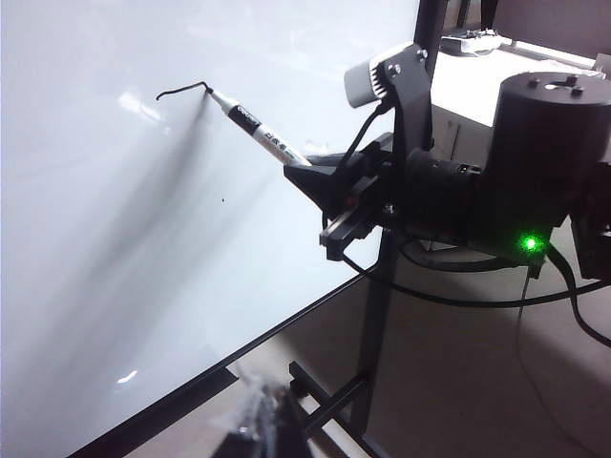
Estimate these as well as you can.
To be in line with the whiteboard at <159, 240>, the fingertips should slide 0.14 m left.
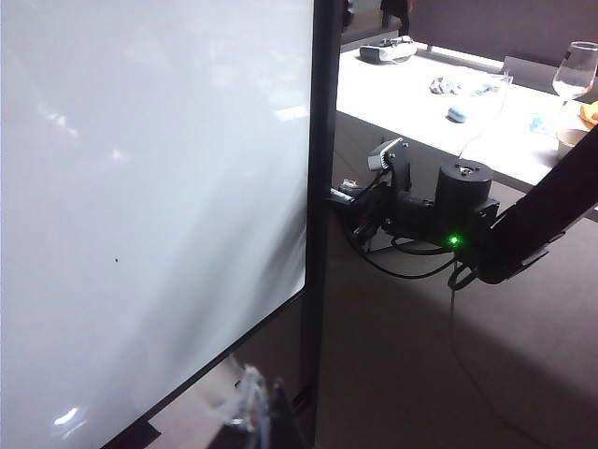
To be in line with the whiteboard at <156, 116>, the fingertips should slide 0.13 m left.
